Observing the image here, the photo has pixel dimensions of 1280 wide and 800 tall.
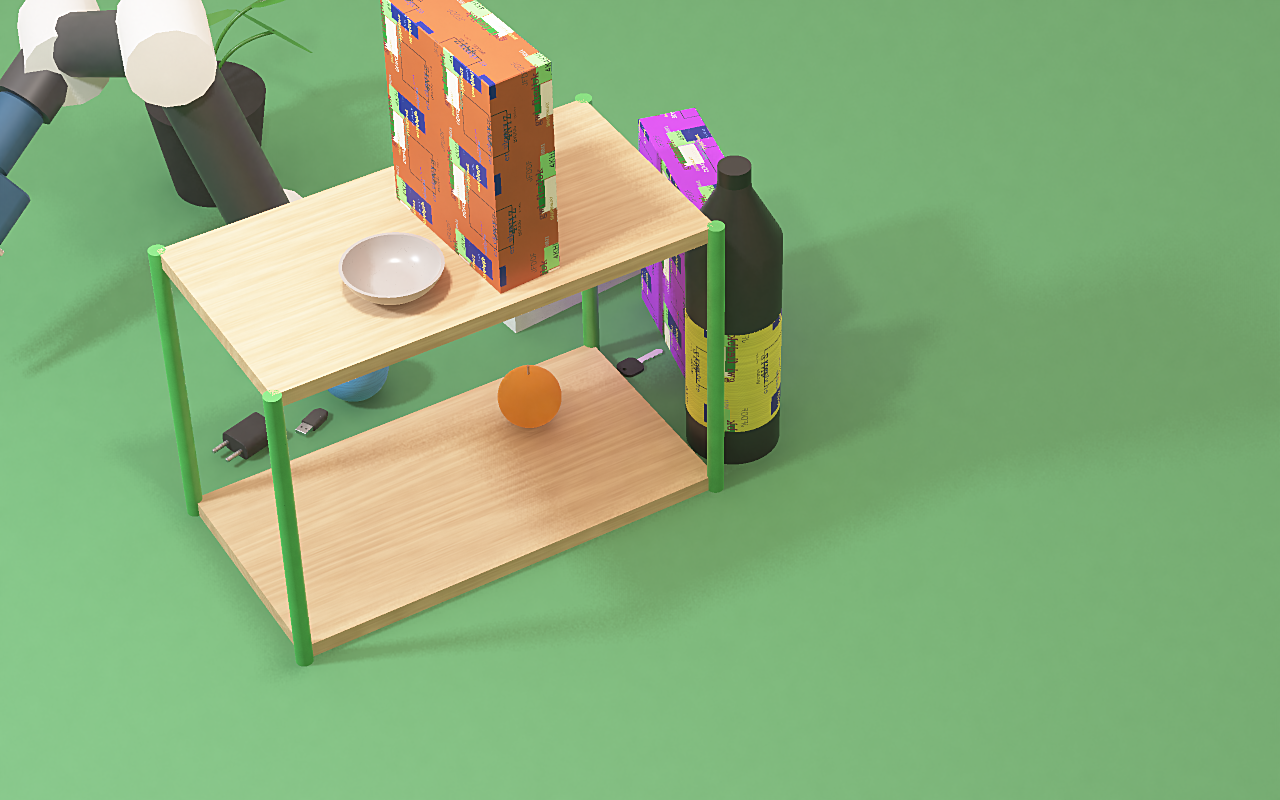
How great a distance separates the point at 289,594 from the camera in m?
2.571

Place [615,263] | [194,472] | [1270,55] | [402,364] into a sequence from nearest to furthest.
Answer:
1. [615,263]
2. [194,472]
3. [402,364]
4. [1270,55]

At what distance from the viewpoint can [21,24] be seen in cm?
286.2

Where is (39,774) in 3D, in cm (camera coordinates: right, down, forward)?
(-50.2, 31.3, 253.4)

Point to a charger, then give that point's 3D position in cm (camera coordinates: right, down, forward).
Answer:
(245, 437), at (-36.8, 3.5, 282.5)

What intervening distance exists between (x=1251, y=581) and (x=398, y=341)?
0.795 metres

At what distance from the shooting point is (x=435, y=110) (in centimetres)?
249.3

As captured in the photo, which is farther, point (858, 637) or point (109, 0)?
point (109, 0)

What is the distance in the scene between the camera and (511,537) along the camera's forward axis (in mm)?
2723

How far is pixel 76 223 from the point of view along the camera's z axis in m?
3.112

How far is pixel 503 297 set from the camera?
8.287ft

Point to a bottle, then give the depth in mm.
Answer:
(742, 320), 2704 mm

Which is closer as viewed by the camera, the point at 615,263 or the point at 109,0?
the point at 615,263

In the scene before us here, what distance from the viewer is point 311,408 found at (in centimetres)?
288.5

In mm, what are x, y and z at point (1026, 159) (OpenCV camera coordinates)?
(404, -252, 3172)

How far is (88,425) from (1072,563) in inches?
36.66

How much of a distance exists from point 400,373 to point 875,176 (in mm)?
568

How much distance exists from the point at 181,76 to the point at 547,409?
0.454 m

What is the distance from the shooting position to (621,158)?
105.21 inches
